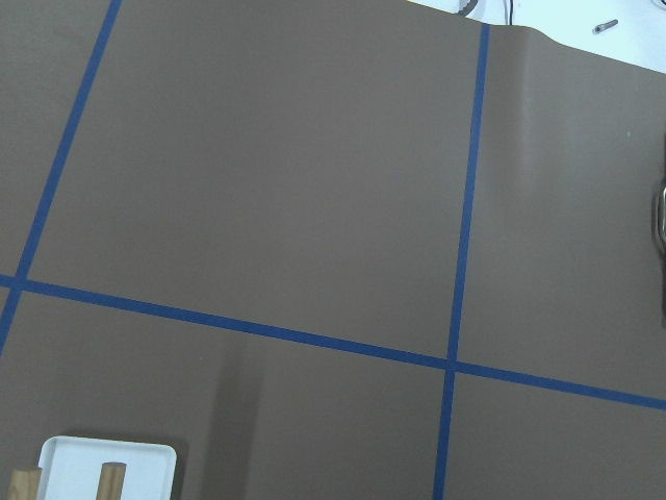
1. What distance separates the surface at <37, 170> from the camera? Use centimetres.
Looks like 44.6 centimetres.
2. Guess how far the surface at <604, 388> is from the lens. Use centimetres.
I'd estimate 48.8 centimetres.
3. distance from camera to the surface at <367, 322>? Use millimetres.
It's roughly 463 millimetres from the lens.
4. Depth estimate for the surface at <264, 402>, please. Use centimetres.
Maybe 43.1 centimetres.
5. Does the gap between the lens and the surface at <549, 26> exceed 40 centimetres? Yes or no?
Yes.
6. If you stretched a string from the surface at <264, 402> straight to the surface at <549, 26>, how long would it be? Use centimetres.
Best guess: 66.1 centimetres.
